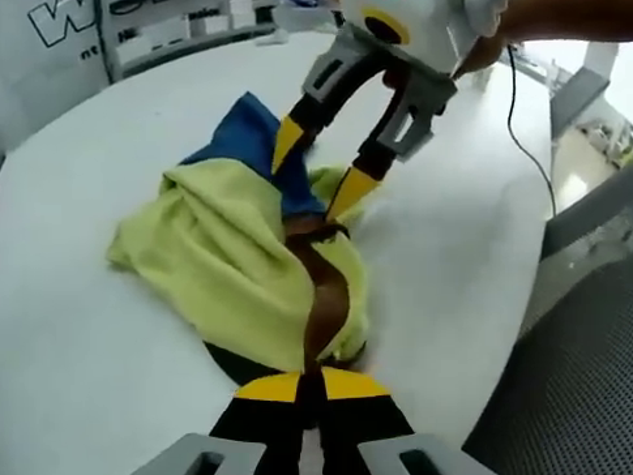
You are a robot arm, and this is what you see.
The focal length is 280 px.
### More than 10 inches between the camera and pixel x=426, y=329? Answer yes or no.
no

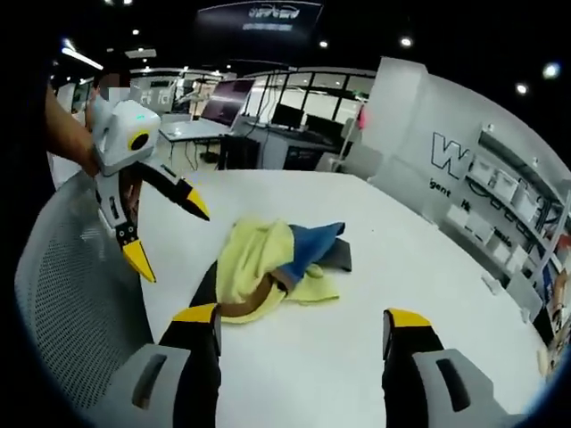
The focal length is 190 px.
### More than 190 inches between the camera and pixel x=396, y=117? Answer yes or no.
no

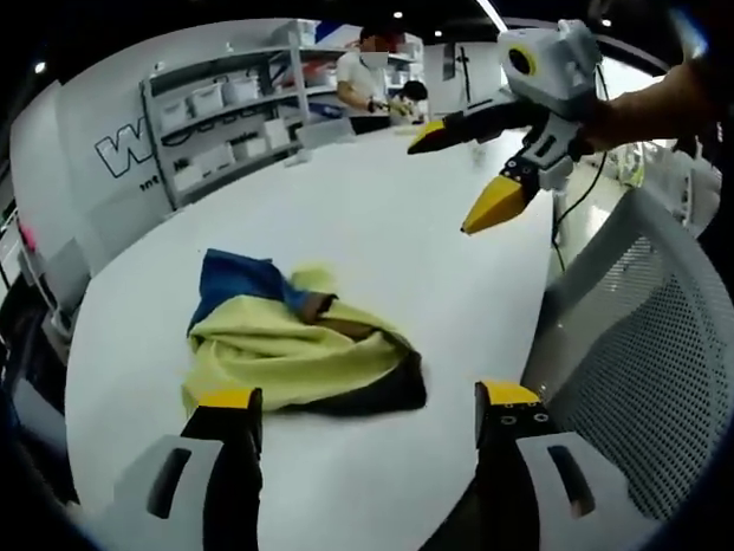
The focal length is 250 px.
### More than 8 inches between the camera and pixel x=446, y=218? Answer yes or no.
yes

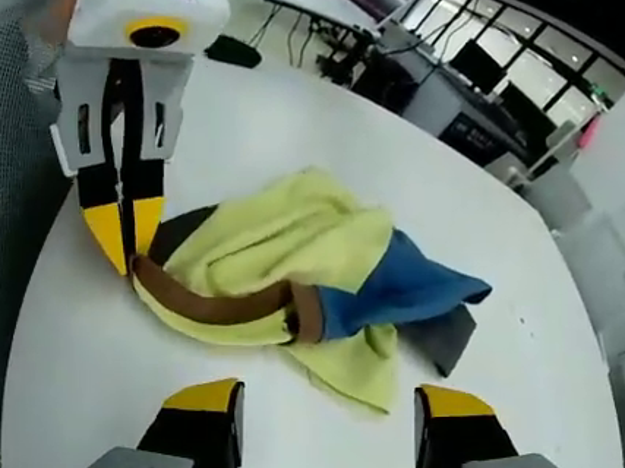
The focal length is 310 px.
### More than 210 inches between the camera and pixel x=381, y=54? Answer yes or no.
no

